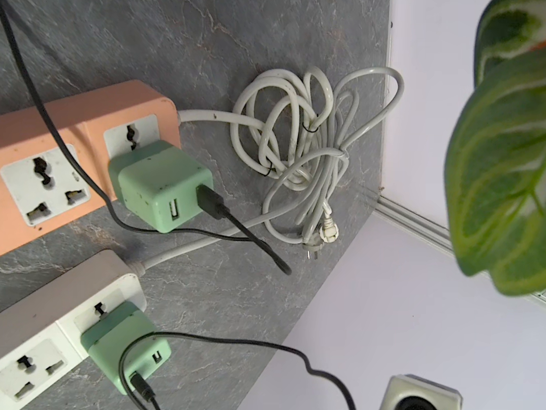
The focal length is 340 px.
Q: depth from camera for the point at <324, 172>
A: roughly 37.7 cm
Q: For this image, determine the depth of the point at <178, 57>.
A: roughly 24.4 cm
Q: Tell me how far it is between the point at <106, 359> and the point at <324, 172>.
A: roughly 26.1 cm
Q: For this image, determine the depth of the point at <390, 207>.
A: roughly 81.7 cm
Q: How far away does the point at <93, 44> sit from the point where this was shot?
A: roughly 20.0 cm
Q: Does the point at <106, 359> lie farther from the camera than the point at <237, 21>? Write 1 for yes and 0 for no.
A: 0
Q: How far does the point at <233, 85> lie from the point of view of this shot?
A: roughly 29.4 cm
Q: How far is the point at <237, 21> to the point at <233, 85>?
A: roughly 4.3 cm
